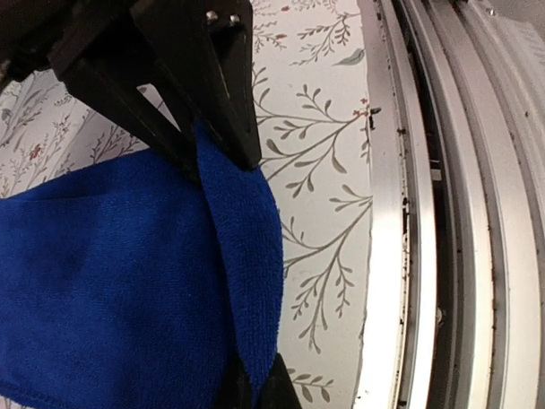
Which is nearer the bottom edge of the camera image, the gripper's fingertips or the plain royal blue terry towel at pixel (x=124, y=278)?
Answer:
The gripper's fingertips
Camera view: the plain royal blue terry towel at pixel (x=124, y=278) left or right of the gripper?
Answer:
Left
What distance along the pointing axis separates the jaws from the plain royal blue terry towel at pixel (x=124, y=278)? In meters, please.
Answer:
About 0.038 m
